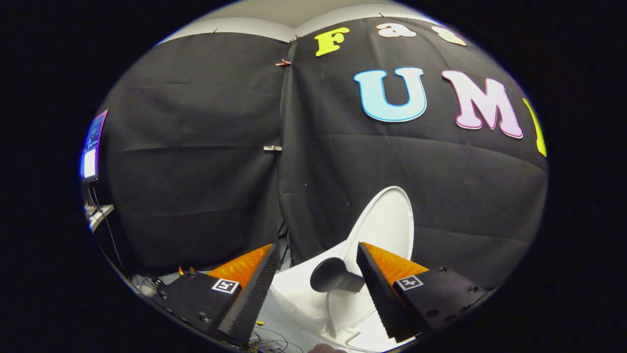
Depth comparison between point 371,125 and point 264,118: which is farther?
point 264,118
Let me know the depth of point 364,106.
about 63.3 centimetres
Camera-to-point 234,85 range?
about 64.7 centimetres
How far apart, point to point, are point 370,134 and point 371,125?
about 4.6 centimetres
How far does point 264,118 sit from point 234,85?
about 32.1 centimetres
